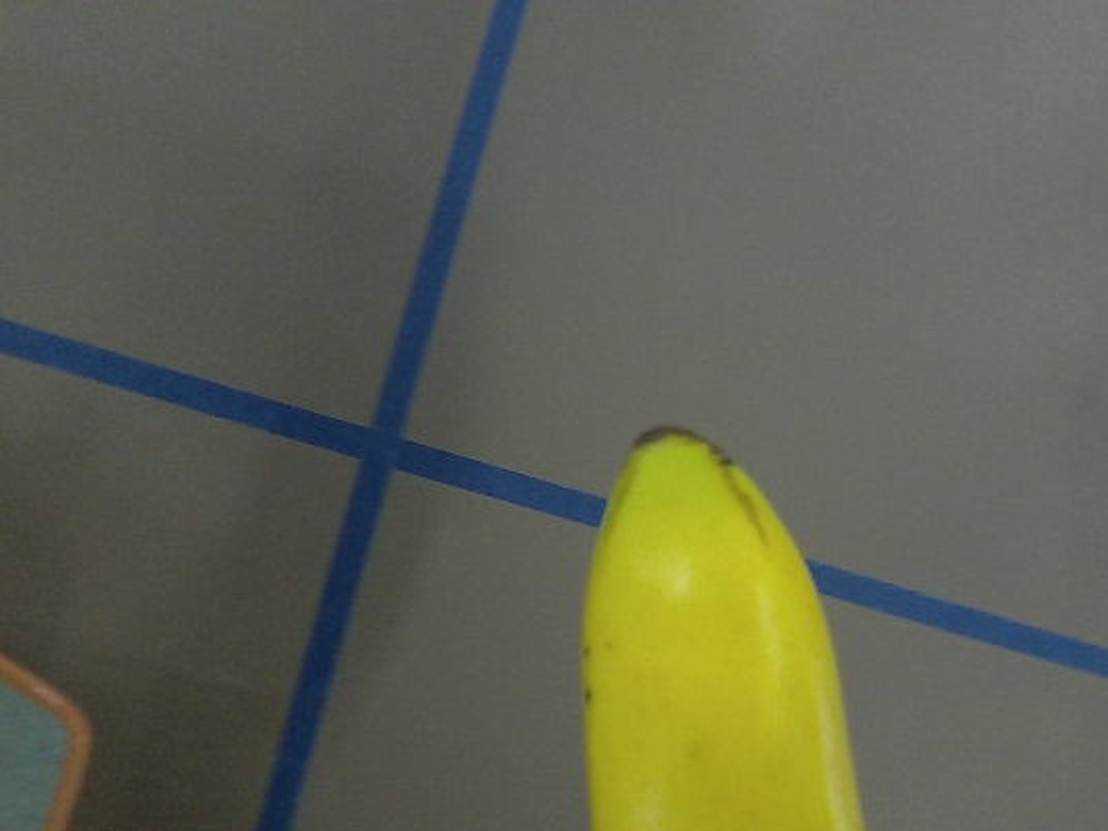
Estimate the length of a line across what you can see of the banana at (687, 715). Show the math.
Real size ~ 3.8 cm
Edges: (586, 722), (842, 705)
Apparent size = sqrt((842 - 586)**2 + (722 - 705)**2) = 257 px
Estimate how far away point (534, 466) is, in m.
0.31
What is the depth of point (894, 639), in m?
0.33
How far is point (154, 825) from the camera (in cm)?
29.0
